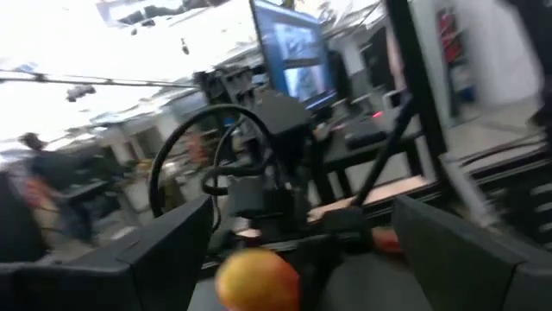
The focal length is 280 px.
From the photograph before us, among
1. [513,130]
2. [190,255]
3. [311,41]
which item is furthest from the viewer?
[513,130]

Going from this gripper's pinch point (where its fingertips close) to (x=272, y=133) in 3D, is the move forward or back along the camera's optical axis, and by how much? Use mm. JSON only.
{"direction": "forward", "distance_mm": 179}

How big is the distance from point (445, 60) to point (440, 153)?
12.603ft

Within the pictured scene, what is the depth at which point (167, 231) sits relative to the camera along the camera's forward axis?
0.073 meters

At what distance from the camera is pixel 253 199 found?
0.880ft

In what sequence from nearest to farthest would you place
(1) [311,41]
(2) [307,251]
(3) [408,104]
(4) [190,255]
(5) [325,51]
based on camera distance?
1. (4) [190,255]
2. (2) [307,251]
3. (3) [408,104]
4. (1) [311,41]
5. (5) [325,51]

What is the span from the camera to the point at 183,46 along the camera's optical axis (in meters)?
4.105

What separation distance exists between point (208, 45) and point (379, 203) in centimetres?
410.7

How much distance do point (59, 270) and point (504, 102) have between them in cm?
457.1

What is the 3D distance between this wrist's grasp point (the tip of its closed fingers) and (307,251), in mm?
180

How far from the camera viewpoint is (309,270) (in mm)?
272

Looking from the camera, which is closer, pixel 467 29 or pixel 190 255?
pixel 190 255

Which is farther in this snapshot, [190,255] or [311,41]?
[311,41]

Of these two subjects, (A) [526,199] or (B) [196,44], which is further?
(B) [196,44]

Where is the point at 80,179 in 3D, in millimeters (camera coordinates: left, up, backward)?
(2539, -271, -3548)

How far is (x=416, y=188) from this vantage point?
0.638 metres

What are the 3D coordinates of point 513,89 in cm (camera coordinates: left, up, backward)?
(-291.6, 85.1, -342.4)

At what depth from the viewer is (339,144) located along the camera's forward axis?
3.680 feet

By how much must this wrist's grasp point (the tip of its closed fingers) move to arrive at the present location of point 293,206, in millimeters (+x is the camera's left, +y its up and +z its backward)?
(-7, -34, -202)

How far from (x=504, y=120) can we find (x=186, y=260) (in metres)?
3.868

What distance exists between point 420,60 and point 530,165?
314 millimetres

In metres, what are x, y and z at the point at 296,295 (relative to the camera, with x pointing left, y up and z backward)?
(-0.016, -0.127, -0.257)

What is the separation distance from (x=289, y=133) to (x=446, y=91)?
13.386 feet

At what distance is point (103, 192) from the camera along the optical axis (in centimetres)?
387.4

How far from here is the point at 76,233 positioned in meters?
3.811

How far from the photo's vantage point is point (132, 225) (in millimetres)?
4098

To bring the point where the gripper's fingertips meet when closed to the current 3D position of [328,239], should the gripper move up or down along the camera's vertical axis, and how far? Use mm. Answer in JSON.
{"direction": "down", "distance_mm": 63}
